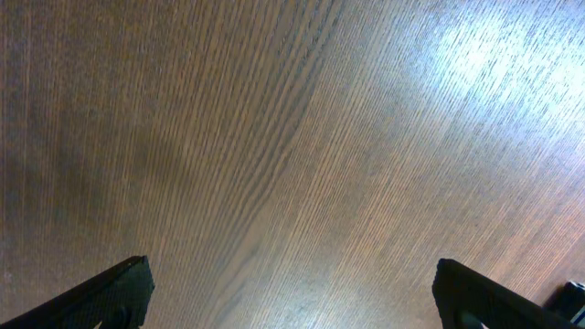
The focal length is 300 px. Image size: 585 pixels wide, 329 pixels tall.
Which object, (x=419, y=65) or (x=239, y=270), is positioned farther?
(x=239, y=270)

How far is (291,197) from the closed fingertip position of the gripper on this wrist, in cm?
11.0

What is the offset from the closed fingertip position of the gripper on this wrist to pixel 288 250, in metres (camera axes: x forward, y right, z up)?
(0.127, -0.001, -0.031)

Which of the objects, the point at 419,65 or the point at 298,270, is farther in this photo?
the point at 298,270

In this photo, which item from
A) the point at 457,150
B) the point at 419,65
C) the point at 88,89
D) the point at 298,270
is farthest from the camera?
the point at 298,270

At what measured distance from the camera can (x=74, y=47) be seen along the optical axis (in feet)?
0.50

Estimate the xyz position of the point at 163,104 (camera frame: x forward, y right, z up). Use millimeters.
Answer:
(169, -72, 34)

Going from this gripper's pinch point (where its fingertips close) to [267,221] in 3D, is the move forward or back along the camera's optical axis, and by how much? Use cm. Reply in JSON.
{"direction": "forward", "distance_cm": 11.4}

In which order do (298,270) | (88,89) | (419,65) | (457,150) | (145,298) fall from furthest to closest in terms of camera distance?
(298,270)
(457,150)
(419,65)
(88,89)
(145,298)

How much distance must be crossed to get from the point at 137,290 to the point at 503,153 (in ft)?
0.80

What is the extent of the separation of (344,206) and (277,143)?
0.07 m

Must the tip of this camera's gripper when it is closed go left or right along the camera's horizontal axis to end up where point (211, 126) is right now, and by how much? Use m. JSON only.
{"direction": "left", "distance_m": 0.047}

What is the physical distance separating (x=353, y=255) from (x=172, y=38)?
0.636ft

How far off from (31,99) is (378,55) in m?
0.20

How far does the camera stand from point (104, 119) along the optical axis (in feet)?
0.55

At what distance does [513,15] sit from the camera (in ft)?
0.58

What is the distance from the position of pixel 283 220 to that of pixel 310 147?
0.06m

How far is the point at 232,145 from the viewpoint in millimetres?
184

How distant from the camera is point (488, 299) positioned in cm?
6.9

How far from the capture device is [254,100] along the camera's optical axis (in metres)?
0.17

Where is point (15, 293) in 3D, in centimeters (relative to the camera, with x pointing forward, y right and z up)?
(20.4, -19.0, -9.0)

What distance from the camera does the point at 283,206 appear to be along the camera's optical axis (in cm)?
20.6

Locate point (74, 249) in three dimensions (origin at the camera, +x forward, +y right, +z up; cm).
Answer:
(19.7, -14.5, -5.8)

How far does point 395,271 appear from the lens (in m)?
0.25

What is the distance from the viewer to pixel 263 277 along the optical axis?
0.23 metres

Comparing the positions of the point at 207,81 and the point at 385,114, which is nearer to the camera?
the point at 207,81
